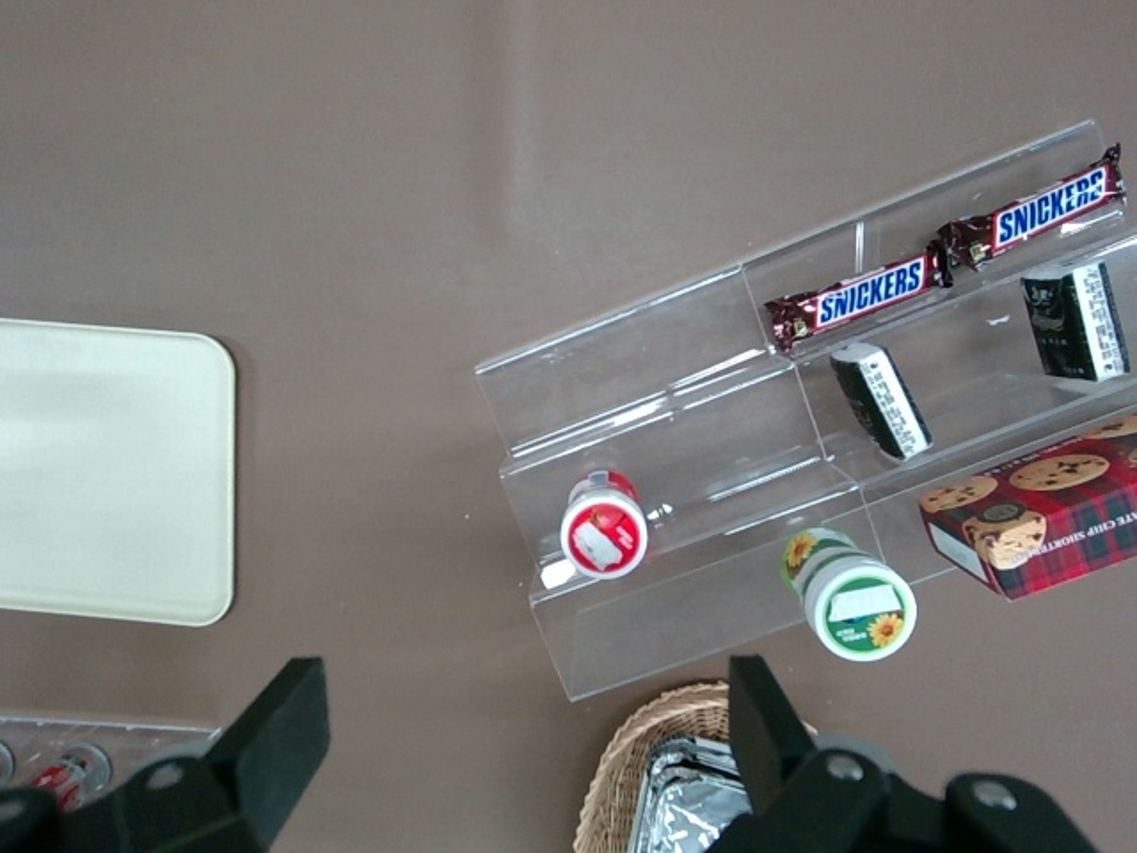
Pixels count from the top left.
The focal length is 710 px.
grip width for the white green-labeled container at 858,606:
0.048 m
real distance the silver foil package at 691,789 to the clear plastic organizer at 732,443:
0.266 m
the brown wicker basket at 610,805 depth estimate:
0.590 m
